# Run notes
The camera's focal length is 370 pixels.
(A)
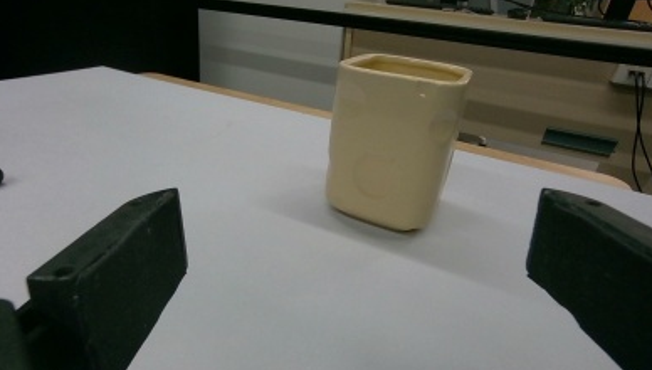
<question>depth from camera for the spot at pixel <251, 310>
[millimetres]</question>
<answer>189</answer>
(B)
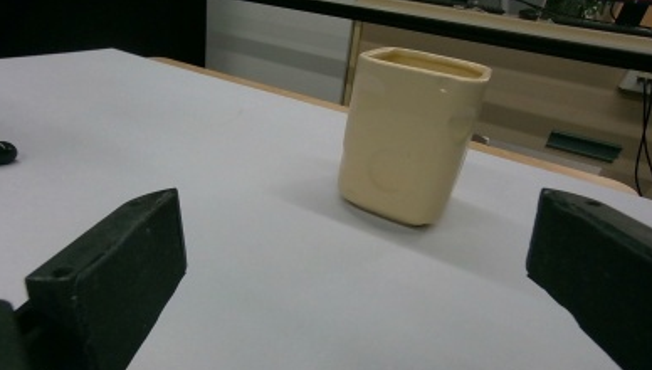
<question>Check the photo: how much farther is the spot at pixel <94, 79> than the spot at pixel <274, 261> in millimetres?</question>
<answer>256</answer>
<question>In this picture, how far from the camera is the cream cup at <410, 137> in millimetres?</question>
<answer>229</answer>
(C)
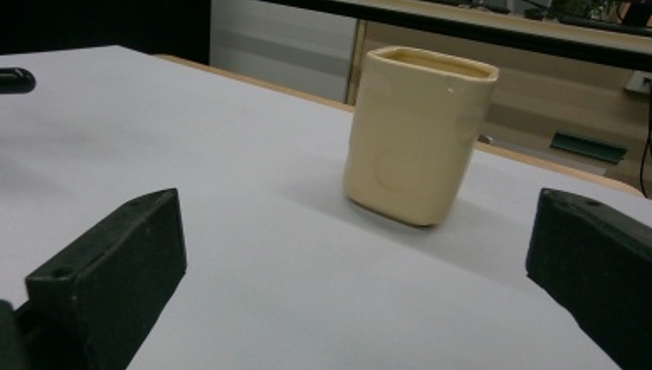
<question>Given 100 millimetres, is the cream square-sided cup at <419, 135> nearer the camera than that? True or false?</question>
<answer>False</answer>
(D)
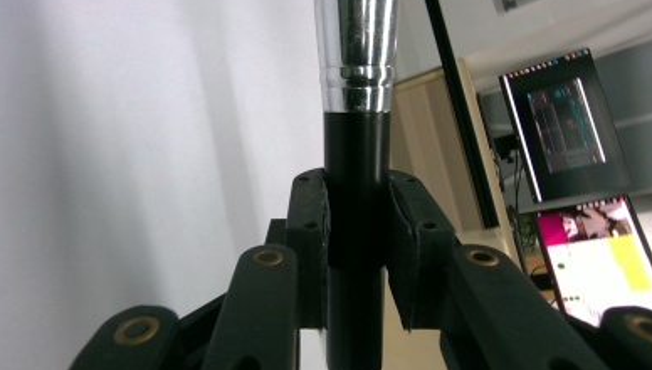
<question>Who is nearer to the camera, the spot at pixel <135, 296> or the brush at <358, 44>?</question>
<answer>brush at <358, 44></answer>
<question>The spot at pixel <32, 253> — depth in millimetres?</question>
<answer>96</answer>
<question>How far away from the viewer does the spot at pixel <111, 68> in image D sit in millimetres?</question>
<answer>131</answer>
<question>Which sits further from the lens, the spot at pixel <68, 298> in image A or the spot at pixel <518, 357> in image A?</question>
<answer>spot at pixel <518, 357> in image A</answer>
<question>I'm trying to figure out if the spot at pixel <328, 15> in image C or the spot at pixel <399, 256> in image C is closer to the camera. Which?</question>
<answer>spot at pixel <399, 256> in image C</answer>
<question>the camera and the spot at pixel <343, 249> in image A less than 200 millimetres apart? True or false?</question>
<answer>False</answer>
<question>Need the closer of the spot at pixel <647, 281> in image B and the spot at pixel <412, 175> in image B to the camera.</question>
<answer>spot at pixel <647, 281> in image B</answer>
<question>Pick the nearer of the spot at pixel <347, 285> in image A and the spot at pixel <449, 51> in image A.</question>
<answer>spot at pixel <347, 285> in image A</answer>
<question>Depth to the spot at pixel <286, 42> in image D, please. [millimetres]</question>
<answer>275</answer>
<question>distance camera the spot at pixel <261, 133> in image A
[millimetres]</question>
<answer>415</answer>
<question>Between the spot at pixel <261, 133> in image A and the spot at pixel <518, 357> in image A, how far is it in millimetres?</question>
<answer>323</answer>
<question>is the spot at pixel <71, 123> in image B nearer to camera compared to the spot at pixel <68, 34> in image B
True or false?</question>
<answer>True</answer>
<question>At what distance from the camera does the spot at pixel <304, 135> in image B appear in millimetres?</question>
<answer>395</answer>
